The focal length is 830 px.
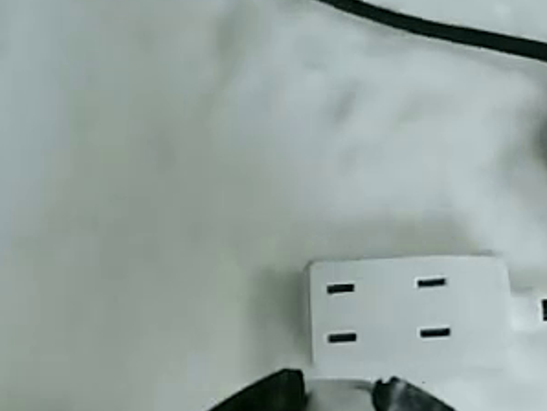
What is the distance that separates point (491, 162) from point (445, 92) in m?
0.024

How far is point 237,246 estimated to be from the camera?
22.2 centimetres

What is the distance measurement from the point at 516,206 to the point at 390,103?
0.147ft

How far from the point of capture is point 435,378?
0.199 metres

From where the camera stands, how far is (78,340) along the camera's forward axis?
21.8 centimetres

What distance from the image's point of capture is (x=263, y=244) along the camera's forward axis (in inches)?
8.74

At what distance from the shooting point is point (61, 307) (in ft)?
0.724

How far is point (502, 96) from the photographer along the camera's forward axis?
0.754 feet

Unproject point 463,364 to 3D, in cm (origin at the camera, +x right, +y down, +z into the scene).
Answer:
(4.6, 3.9, 19.8)

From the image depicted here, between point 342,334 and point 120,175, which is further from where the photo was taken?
point 120,175

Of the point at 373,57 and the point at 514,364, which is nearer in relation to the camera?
the point at 514,364

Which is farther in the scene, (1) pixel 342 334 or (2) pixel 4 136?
(2) pixel 4 136

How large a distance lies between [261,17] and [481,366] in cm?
11.5

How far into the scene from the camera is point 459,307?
0.201 meters

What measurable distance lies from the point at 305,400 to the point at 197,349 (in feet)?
0.283

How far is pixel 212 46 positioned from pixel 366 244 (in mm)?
71

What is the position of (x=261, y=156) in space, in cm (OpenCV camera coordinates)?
(-0.3, -1.3, 22.9)

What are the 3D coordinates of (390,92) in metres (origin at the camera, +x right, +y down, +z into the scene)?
(0.032, -0.031, 0.233)

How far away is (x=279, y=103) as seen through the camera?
9.21 inches

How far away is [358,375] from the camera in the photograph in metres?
0.199

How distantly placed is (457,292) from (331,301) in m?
0.032
